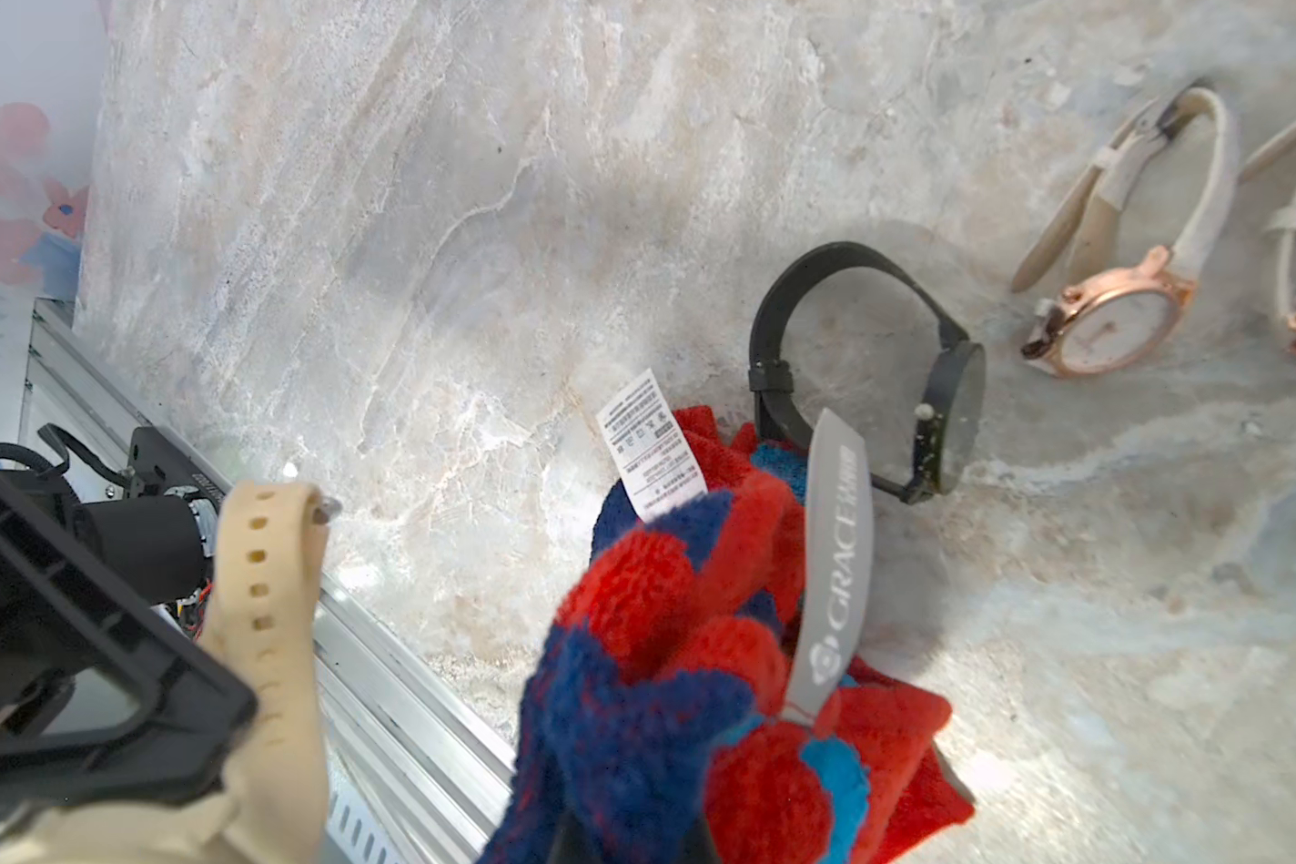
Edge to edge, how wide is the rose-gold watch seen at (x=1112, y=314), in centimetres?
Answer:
3.7 centimetres.
